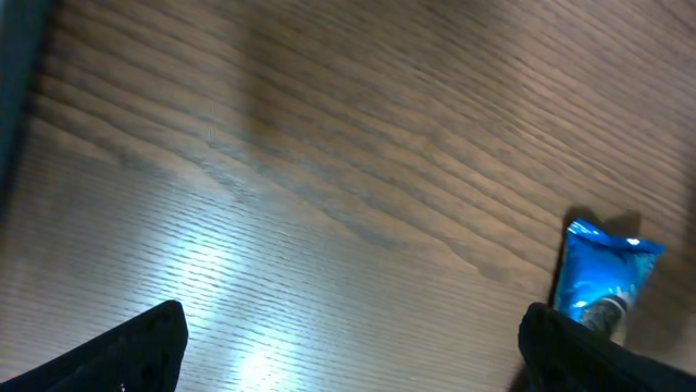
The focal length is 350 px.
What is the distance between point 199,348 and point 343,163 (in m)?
0.139

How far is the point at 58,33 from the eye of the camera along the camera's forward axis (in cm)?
16.4

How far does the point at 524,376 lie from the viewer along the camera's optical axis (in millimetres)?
259

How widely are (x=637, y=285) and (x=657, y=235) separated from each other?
5.3 cm

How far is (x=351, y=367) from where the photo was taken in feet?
0.756

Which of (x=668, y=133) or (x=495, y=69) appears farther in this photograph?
(x=668, y=133)

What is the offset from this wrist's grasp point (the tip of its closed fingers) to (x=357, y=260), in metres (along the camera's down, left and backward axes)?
(0.005, -0.005, -0.120)

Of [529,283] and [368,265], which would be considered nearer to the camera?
[368,265]

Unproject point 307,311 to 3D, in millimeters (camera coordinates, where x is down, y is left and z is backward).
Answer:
(71, 27, -216)

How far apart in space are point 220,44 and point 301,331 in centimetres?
16.9

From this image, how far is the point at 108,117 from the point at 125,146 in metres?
0.016

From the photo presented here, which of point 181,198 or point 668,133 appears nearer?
point 181,198

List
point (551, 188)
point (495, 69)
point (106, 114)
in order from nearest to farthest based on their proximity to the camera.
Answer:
point (106, 114) < point (495, 69) < point (551, 188)

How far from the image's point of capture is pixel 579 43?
212 millimetres

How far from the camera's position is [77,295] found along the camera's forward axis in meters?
0.190

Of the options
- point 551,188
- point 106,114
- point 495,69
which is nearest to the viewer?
point 106,114

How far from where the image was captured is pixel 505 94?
8.27 inches

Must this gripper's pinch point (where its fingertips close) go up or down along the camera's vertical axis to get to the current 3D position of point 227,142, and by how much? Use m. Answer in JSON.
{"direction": "up", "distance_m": 0.063}

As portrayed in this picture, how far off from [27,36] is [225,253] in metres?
0.131

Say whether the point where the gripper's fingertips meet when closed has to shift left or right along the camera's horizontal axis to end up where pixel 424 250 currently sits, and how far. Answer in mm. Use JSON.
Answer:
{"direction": "right", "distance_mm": 47}

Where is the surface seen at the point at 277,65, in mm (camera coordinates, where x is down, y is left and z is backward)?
(-68, 38, -184)

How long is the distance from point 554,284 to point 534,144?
0.334 ft

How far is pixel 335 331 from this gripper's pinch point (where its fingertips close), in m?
0.138

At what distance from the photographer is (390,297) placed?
0.737 ft

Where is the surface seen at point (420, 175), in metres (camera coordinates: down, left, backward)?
(-0.012, -0.041, -0.211)

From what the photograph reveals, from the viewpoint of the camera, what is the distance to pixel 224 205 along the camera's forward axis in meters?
0.194

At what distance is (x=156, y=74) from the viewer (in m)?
0.175
